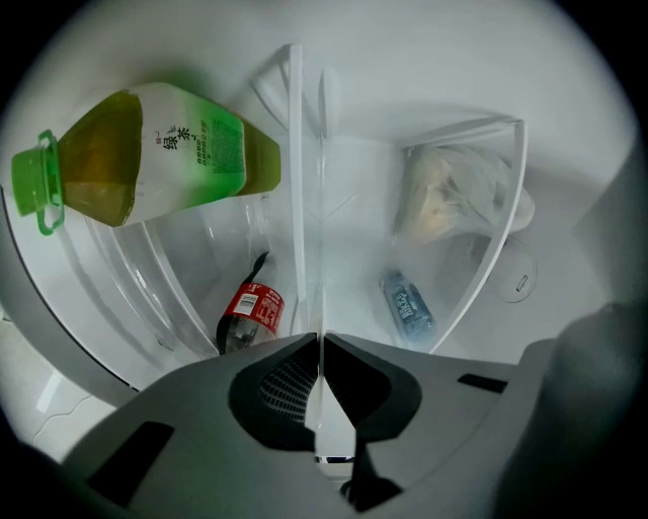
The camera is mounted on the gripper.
Input: I want to know how far point (x=261, y=291) is from the camera. No need to be exact. Tell me briefly.
Output: 27 cm from the camera.
Input: what depth is point (x=456, y=241) at
No need to be exact. Tell me briefly.
Output: Its depth is about 35 cm.
Input: How far from the camera would you say point (x=338, y=276) is? No need to be exact. Tell me briefly.
Output: It's 47 cm away.
Input: Not the pixel distance, the real one: how far is point (x=265, y=188) from point (x=338, y=276)? No need to be exact. Tell me briefly.
Output: Around 33 cm.
